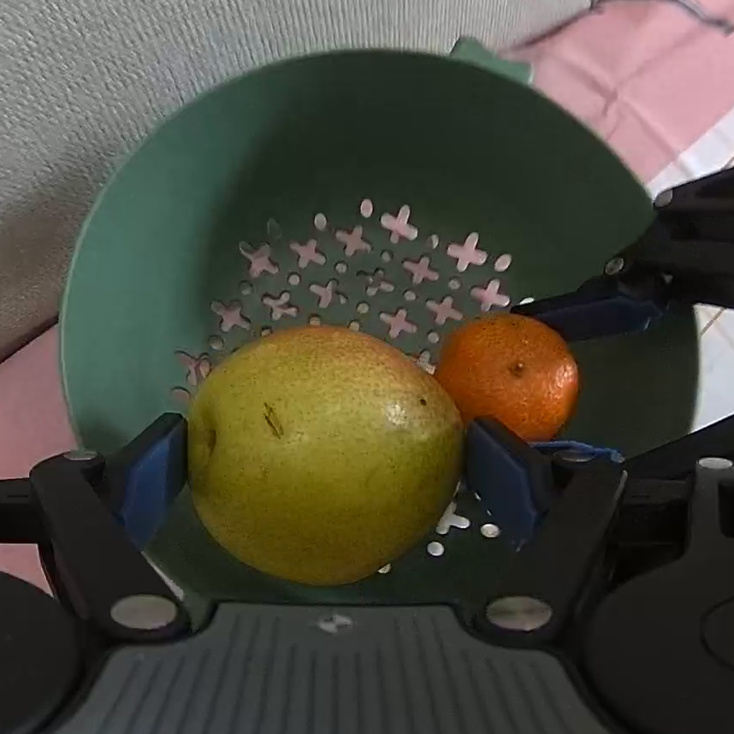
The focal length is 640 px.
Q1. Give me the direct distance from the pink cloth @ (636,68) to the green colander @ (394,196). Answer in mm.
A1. Approx. 177 mm

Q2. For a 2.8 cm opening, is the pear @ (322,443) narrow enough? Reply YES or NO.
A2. NO

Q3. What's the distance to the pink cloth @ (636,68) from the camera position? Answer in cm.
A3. Approx. 31.7 cm

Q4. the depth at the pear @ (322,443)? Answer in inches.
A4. Approx. 4.7 in

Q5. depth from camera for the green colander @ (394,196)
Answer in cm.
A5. Approx. 26.0 cm

